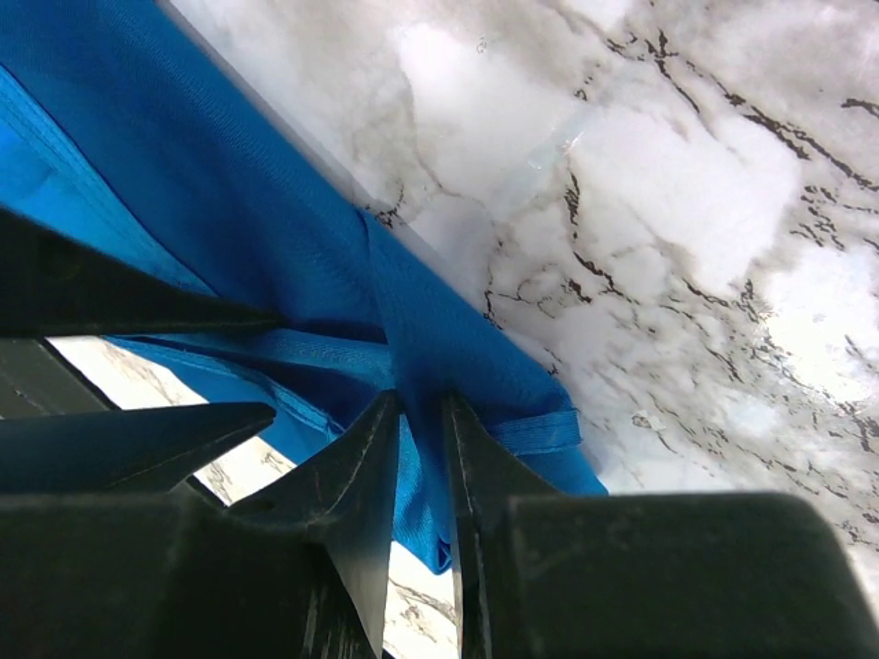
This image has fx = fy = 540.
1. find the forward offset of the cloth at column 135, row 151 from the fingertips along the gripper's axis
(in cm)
6.1 centimetres
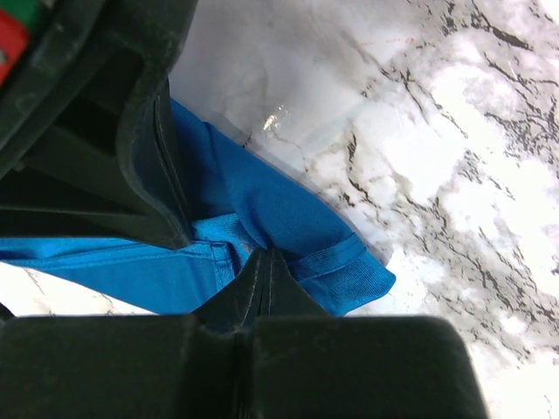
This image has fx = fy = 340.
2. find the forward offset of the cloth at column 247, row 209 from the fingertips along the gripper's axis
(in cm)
1.1 centimetres
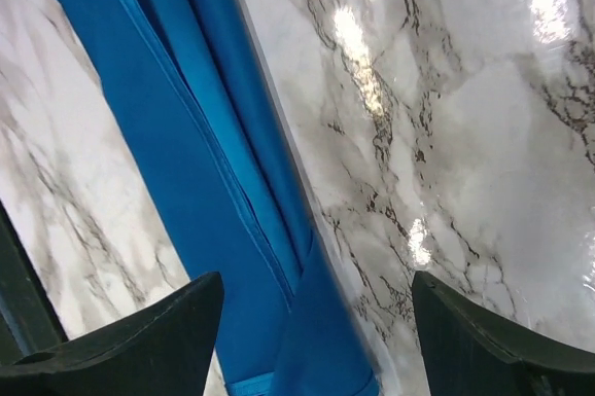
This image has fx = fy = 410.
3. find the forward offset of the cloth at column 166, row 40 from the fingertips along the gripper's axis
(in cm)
8.9 centimetres
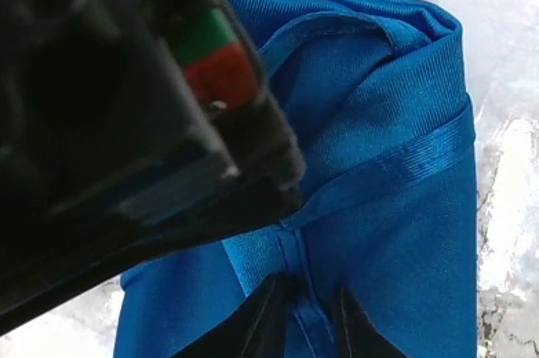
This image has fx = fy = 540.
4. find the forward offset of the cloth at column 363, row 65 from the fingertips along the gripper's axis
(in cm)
3.2 centimetres
